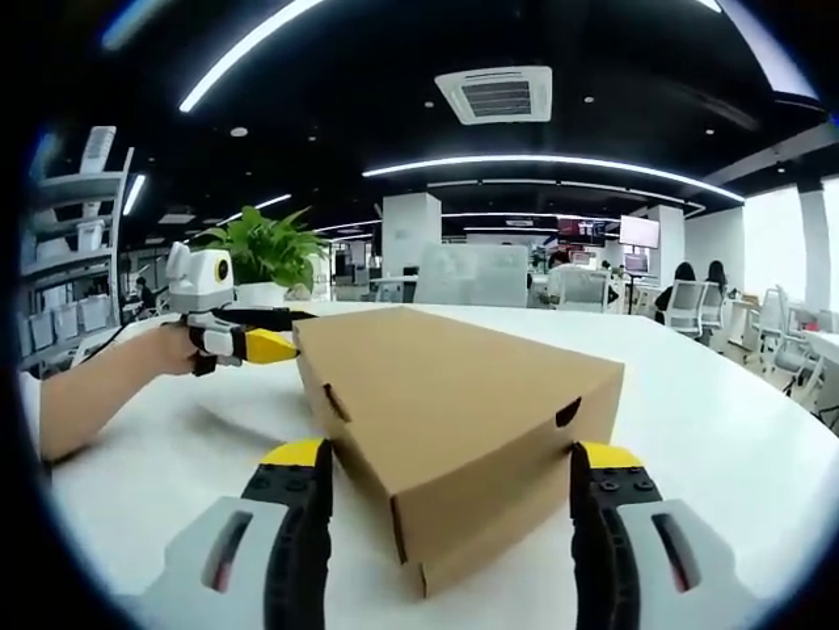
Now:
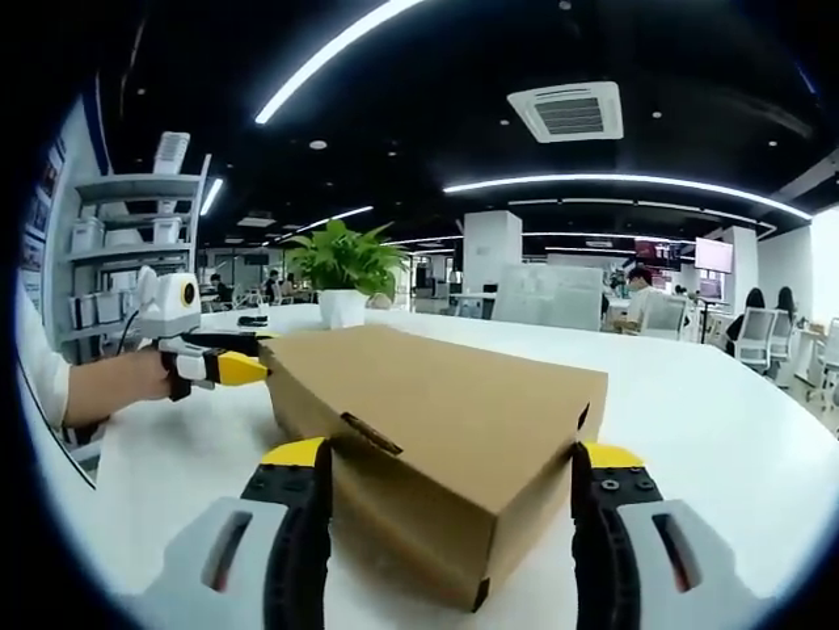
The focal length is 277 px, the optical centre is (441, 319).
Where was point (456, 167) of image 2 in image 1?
[377, 150]
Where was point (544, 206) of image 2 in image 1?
[464, 187]
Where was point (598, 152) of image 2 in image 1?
[523, 134]
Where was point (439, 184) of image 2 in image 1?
[359, 168]
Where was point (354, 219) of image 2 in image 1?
[272, 209]
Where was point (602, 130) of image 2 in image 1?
[529, 113]
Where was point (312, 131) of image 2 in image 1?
[234, 118]
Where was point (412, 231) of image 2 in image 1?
[329, 217]
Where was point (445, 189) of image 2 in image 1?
[364, 173]
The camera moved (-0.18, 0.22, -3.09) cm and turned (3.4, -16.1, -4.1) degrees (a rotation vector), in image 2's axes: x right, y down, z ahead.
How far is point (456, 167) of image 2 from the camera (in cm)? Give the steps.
Same point in image 1: (377, 150)
Lens distortion: too large to triangulate
Estimated depth ≈ 353.5 cm
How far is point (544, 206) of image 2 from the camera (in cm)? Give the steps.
Same point in image 1: (464, 187)
Lens distortion: too large to triangulate
Estimated depth ≈ 483.7 cm
